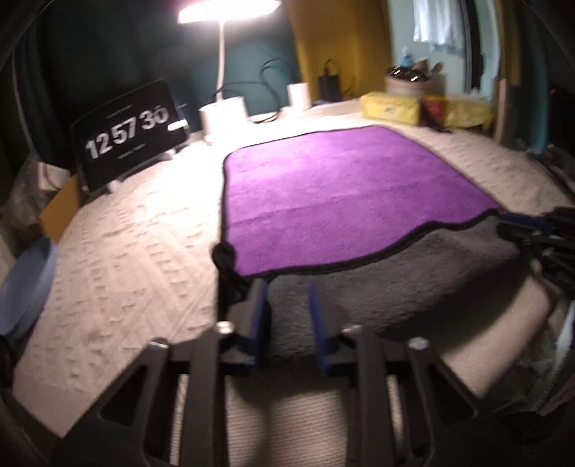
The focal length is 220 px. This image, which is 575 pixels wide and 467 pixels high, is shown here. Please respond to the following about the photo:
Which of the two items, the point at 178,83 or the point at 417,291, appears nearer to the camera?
the point at 417,291

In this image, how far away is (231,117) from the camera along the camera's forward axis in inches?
15.53

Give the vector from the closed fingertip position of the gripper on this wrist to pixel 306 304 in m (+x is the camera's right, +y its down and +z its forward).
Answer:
(0.012, 0.004, -0.015)

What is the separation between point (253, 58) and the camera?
36.3 centimetres

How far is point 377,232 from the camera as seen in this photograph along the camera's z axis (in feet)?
0.532

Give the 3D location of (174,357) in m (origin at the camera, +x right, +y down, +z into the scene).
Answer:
(-0.040, 0.045, 0.063)

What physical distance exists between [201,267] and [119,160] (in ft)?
1.148

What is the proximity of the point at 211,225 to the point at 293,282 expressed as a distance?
0.111 m

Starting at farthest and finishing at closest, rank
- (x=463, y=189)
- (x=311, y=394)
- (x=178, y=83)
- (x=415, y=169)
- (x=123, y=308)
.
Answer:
(x=178, y=83) > (x=415, y=169) > (x=463, y=189) > (x=123, y=308) > (x=311, y=394)

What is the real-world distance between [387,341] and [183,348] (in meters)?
0.078

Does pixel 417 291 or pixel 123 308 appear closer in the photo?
pixel 417 291

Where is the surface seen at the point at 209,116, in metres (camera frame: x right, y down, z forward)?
(-0.153, -0.234, 0.380)

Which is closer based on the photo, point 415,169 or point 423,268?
point 423,268

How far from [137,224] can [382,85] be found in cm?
62.6

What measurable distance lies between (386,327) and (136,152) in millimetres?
474

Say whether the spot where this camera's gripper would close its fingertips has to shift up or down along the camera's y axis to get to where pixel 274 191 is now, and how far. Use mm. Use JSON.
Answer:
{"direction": "up", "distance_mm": 78}

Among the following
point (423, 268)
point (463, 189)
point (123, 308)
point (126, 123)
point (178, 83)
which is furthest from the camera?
point (178, 83)

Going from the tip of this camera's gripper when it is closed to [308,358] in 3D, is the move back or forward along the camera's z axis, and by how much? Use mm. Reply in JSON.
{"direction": "back", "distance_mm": 35}

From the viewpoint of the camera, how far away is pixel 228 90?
0.399 metres

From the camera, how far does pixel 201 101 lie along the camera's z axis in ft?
1.351

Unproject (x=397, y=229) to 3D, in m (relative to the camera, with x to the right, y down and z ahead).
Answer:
(0.090, -0.003, 0.162)

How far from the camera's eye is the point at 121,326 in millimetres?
128

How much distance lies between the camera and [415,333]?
0.325 feet

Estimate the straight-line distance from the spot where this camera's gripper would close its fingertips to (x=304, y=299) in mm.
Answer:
16

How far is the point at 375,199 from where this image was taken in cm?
19.3

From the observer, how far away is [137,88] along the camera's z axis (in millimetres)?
315

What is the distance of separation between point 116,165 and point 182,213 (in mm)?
264
